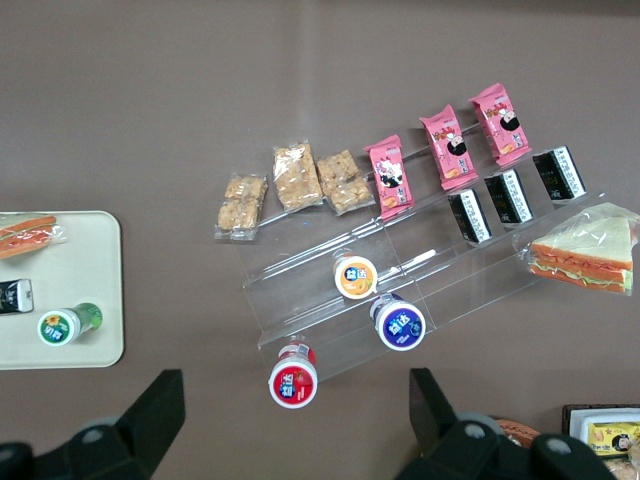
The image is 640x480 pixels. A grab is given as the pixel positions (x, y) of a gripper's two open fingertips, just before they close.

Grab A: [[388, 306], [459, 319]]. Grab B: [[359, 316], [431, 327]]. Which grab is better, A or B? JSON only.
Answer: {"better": "B", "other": "finger_hits_object"}

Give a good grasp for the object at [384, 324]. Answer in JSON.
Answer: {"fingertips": [[373, 341], [419, 299]]}

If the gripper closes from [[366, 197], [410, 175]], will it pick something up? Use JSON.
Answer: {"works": true}

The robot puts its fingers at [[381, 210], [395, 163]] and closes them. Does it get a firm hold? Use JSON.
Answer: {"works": false, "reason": "too_narrow"}

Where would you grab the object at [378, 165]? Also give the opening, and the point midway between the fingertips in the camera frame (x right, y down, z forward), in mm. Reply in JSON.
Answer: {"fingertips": [[360, 182], [413, 176]], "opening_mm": 87, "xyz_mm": [102, -99, 630]}

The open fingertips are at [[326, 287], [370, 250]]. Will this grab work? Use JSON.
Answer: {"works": true}

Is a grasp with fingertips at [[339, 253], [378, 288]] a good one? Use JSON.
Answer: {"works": false, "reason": "blocked"}

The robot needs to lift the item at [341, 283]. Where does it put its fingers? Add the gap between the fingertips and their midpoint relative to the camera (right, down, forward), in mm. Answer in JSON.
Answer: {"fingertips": [[333, 293], [374, 257]], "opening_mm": 75, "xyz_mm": [40, 48, 527]}

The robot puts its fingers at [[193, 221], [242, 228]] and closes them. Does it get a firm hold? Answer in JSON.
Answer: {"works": false, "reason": "finger_hits_object"}

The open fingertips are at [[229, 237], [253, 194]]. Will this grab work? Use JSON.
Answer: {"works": false, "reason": "slips"}

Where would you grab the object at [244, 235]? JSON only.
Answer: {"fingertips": [[218, 202], [267, 211]]}

